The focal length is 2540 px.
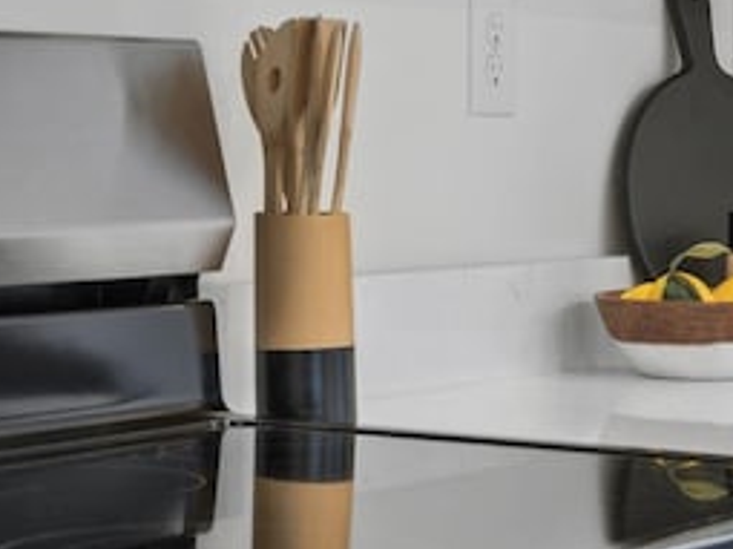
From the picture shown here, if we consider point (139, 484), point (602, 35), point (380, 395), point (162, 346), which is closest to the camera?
point (139, 484)

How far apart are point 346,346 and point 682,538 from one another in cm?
61

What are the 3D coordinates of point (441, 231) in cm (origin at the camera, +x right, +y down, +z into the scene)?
(7, -4, 238)

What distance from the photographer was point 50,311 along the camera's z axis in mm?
1778

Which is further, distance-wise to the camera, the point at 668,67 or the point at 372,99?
the point at 668,67

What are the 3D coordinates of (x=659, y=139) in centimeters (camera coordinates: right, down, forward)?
(31, -14, 268)

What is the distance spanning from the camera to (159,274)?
6.06ft

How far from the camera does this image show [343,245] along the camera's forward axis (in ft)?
6.25

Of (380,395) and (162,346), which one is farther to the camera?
(380,395)

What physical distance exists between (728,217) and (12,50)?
1084mm

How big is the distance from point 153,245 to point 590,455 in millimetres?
351

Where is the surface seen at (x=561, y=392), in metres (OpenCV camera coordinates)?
(0.17, 0.10, 2.27)

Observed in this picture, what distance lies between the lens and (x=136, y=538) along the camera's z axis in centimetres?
134

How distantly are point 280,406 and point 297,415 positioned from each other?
15 millimetres

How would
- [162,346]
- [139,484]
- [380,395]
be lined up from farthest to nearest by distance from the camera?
1. [380,395]
2. [162,346]
3. [139,484]

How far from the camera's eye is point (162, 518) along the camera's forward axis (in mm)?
1410

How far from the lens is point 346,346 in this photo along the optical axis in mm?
1906

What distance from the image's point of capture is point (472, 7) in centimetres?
242

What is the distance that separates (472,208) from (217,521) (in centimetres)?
106

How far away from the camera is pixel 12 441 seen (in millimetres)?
1709

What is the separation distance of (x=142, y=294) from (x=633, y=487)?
465 millimetres

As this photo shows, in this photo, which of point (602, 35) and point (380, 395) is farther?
point (602, 35)

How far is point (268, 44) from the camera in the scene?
6.26 feet
